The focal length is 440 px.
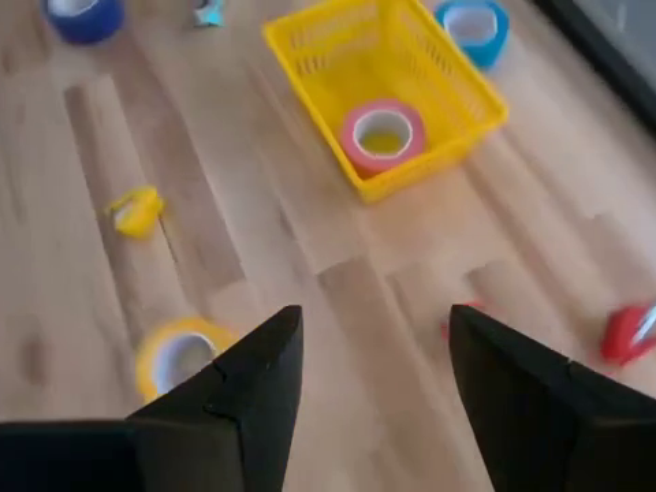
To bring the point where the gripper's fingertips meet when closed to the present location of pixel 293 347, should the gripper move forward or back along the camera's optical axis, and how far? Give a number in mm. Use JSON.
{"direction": "back", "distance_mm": 19}

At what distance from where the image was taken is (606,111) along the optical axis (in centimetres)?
34.0

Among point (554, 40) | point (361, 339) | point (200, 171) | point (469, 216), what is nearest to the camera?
point (361, 339)

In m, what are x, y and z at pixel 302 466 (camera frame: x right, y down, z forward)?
(-0.015, 0.133, 0.266)

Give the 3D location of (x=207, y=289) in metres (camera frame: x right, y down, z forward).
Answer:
(-0.084, 0.030, 0.311)

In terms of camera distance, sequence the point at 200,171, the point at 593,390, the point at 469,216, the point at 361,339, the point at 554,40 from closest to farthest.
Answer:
1. the point at 593,390
2. the point at 361,339
3. the point at 469,216
4. the point at 200,171
5. the point at 554,40

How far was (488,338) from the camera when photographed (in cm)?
8.5

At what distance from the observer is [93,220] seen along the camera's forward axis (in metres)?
0.337

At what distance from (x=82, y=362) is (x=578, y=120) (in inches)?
15.83

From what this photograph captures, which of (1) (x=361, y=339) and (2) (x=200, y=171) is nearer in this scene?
(1) (x=361, y=339)

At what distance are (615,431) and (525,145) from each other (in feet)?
1.056

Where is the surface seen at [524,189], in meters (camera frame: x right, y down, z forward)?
(0.144, -0.042, 0.321)

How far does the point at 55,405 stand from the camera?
28.9 centimetres

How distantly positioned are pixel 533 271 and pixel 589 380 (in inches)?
9.95

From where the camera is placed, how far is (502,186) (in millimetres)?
324

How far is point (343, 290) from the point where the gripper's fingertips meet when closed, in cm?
19.5

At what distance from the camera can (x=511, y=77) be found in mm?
359

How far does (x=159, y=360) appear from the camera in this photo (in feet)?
0.902

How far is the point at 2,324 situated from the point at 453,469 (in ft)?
1.037

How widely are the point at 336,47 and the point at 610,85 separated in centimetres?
22.0

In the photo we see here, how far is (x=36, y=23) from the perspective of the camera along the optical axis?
41.7 cm

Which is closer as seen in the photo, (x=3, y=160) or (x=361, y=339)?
(x=361, y=339)

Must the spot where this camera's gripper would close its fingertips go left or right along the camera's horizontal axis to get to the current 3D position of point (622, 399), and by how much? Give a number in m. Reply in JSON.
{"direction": "right", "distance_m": 0.028}

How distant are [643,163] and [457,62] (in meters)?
0.161

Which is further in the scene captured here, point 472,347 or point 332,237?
point 332,237

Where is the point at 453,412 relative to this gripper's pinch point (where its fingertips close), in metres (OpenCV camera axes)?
(0.064, 0.084, 0.162)

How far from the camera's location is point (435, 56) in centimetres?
31.9
